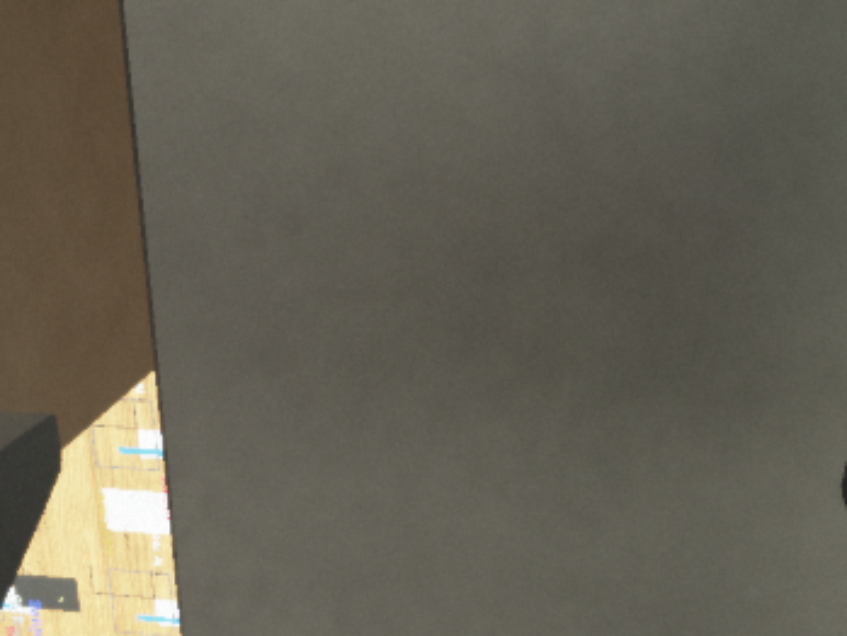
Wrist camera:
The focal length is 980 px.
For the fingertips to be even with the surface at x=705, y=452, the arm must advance 31 millimeters.
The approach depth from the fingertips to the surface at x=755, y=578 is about 27 millimeters.
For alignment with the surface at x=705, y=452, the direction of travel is right.
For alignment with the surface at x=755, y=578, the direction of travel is right.
